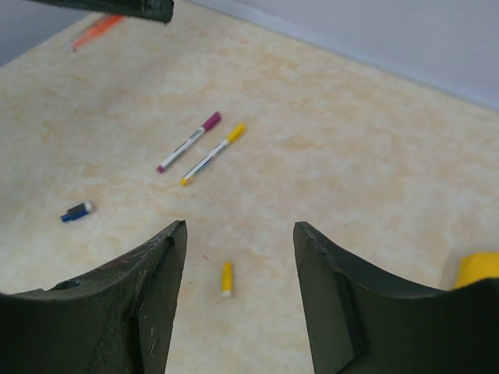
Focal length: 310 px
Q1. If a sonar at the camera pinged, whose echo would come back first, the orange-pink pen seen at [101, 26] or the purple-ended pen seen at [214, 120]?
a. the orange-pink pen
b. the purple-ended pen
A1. a

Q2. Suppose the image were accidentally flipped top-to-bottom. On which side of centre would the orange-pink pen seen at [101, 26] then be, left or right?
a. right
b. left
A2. b

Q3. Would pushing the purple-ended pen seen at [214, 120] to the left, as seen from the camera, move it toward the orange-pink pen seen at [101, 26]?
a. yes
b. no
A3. a

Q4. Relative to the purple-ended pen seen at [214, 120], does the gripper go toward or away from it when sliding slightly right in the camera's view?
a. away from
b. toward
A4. a

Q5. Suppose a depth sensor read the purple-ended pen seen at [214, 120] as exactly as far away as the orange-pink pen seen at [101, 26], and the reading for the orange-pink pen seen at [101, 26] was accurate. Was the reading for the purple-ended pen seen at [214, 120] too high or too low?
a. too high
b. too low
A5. b

